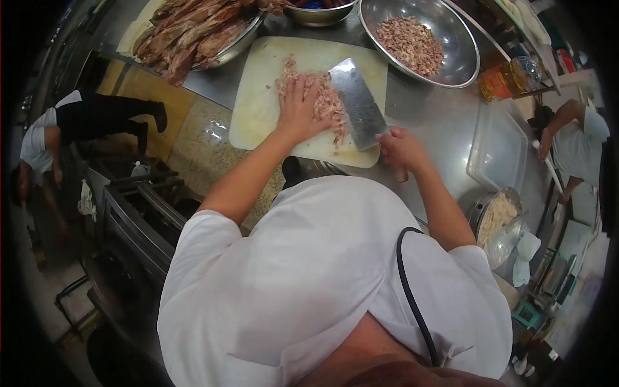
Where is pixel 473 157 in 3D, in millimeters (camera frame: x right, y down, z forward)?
(535, -98, 491)

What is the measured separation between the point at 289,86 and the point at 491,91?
2.245 ft

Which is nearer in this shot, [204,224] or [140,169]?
[204,224]

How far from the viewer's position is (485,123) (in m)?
0.46

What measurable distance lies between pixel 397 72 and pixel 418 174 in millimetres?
327

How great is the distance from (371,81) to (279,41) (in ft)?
0.92

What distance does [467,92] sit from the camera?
47.4 centimetres

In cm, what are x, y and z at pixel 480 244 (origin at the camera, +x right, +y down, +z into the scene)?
(61.2, 20.9, 50.2)

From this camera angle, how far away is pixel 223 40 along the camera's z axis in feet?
1.09

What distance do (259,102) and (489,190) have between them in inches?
31.89

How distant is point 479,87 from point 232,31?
82.0cm

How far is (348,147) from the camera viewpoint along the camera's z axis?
0.48m

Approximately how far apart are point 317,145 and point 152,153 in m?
1.73

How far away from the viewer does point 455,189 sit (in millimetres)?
514

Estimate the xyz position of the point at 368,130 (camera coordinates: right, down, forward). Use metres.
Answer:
(0.135, -0.138, 0.458)

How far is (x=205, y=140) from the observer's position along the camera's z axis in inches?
53.80

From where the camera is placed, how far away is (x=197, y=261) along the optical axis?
194 mm

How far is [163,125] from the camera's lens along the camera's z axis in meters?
1.34

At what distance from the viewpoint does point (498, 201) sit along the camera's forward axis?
0.44 m
